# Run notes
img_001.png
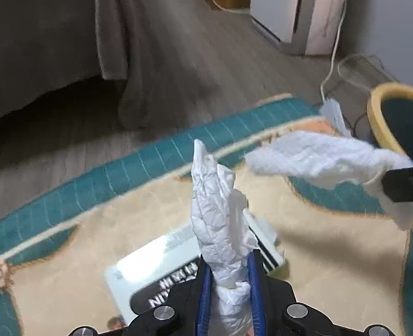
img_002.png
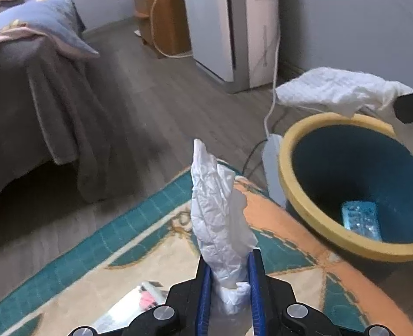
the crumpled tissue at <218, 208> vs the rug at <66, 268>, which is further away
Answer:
rug
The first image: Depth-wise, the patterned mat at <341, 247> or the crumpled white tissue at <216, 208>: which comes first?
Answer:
crumpled white tissue
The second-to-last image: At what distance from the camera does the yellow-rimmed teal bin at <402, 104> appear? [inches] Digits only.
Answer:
13.1
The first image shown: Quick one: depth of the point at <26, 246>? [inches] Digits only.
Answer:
8.4
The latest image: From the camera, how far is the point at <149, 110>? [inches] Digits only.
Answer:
39.1
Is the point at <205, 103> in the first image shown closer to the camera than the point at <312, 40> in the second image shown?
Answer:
Yes.
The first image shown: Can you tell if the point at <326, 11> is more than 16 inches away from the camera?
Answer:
Yes.
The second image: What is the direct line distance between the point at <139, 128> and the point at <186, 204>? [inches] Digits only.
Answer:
25.6
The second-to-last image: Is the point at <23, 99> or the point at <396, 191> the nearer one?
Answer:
point at <396, 191>
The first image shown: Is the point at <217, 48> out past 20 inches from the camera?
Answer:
Yes.
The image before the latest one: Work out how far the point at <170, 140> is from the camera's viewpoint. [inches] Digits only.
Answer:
11.2
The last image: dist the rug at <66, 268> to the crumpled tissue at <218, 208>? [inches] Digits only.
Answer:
10.0
